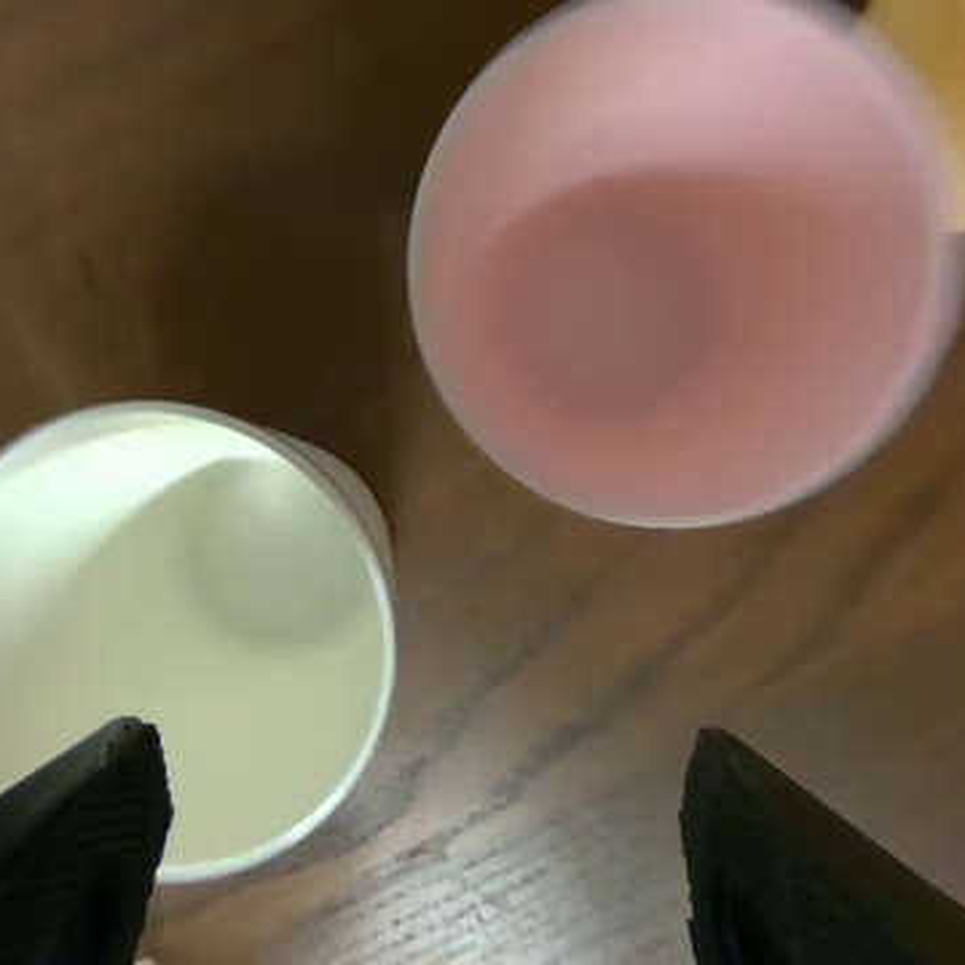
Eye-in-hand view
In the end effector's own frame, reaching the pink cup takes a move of 0.062m right, 0.035m up and 0.133m forward.
